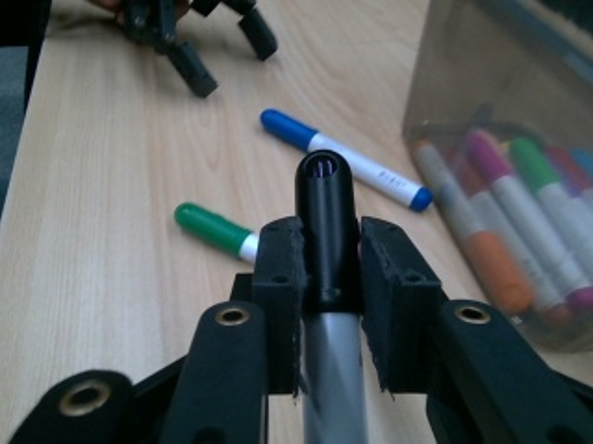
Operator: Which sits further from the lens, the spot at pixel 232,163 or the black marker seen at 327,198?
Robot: The spot at pixel 232,163.
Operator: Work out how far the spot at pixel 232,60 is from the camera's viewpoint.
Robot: 36.7 cm.
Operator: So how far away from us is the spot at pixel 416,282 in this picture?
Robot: 7.7 cm.
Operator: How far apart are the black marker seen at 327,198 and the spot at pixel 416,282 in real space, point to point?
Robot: 4.6 cm.
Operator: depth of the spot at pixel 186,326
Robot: 19.8 cm.
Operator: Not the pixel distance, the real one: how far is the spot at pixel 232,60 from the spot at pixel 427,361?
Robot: 34.9 cm.
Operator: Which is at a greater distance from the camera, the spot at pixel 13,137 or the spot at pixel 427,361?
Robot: The spot at pixel 13,137.
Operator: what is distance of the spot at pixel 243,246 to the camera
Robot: 21.6 cm.
